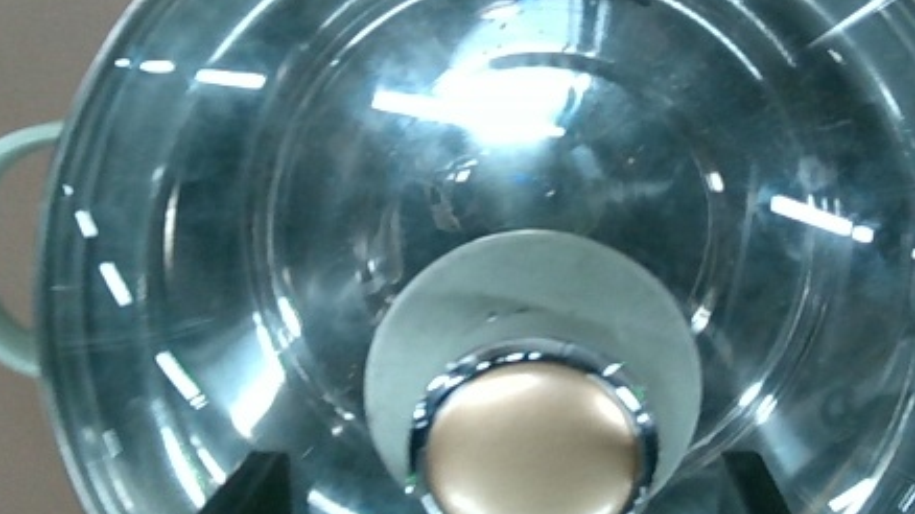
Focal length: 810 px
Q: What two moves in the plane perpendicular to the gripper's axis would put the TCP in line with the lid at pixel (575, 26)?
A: Right 1.5 cm, up 9.5 cm.
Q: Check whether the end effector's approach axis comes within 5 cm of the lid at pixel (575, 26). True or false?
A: False.
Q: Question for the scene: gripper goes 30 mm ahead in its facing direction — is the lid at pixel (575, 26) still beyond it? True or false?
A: True.
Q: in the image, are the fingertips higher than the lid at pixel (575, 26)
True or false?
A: False.
